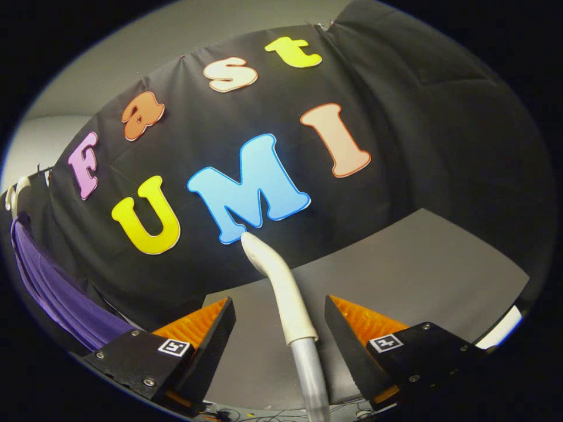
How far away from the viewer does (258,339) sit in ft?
0.69

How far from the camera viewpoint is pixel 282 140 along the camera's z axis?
59.3 centimetres

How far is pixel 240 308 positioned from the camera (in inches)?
11.50

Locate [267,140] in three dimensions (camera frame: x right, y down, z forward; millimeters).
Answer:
(-43, -264, 586)

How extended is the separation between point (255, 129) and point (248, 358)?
0.67m

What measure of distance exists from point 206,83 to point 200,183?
1.489 ft

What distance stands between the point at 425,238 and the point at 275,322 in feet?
0.95

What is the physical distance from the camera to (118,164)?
536mm

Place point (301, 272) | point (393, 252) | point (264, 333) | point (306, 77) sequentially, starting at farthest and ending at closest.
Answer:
point (306, 77)
point (301, 272)
point (393, 252)
point (264, 333)

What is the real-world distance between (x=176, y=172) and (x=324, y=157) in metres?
0.50

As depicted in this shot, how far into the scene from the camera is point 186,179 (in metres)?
0.58

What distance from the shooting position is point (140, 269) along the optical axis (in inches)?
22.85

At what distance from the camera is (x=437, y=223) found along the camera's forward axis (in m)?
0.27

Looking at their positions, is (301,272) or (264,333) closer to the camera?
(264,333)

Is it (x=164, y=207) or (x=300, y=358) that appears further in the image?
(x=164, y=207)

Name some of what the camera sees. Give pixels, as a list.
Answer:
- white hanger (16, 193)
- white curved plastic steamer nozzle (277, 281)
- grey corrugated hose (314, 381)
- purple ribbed garment (54, 293)

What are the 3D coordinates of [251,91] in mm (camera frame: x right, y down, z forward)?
(-101, -487, 551)

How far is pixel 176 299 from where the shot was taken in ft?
2.02
